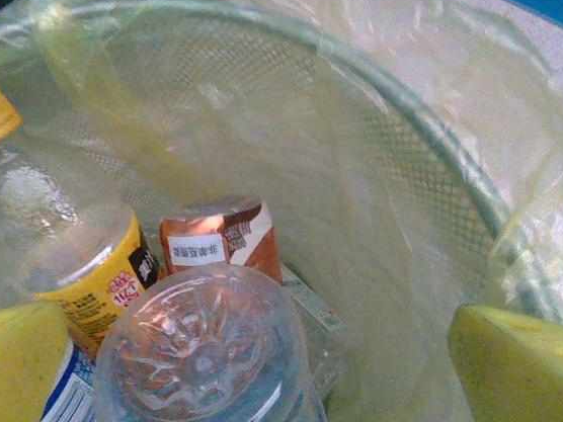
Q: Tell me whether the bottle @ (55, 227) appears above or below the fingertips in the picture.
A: In the picture, the bottle @ (55, 227) is above the fingertips.
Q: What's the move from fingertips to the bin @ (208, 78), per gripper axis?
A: To get to the bin @ (208, 78): 2.3 cm to the left, 3.1 cm up and 11.4 cm forward.
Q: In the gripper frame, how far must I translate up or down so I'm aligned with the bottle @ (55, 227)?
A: The TCP, moving up or down in gripper coordinates to center on the bottle @ (55, 227), needs to go 2.6 cm down.
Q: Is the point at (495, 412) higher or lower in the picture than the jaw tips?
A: In the picture, the point at (495, 412) appears lower than the jaw tips.
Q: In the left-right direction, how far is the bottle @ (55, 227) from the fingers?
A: Should be 8.9 cm to the left.
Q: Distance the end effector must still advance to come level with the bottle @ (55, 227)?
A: The bottle @ (55, 227) is 7.6 cm ahead.
